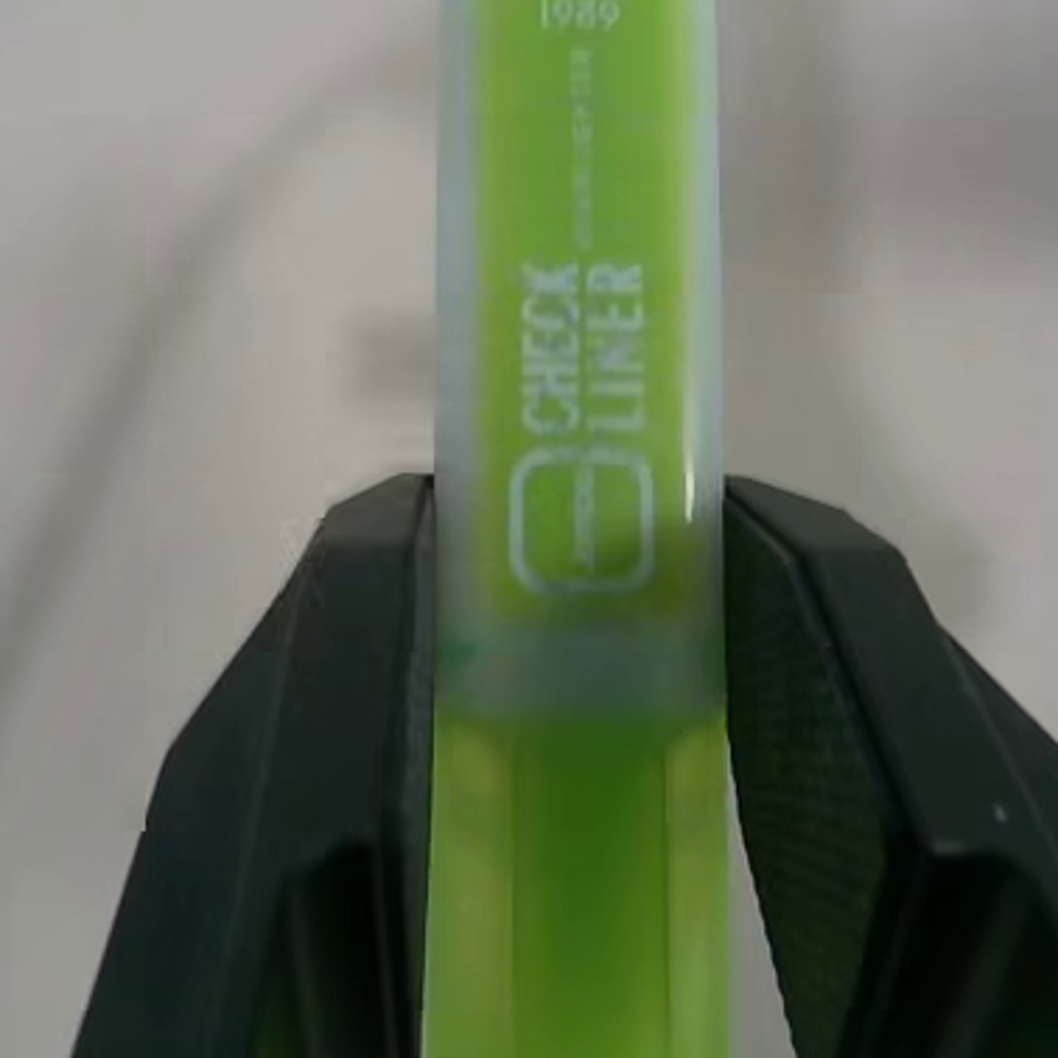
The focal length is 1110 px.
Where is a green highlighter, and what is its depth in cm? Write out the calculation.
Position in the image: (580, 748)
Edge pixels: (438, 467), (720, 467)
Size in the image = 720 − 438 = 282 px
Physical size ≈ 2.4 cm
Depth = focal length × physical size ÷ size in the image = 1110 × 2.4 ÷ 282 = 9.4 cm
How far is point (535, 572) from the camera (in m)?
0.09
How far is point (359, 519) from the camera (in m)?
0.09
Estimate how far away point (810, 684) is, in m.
0.07
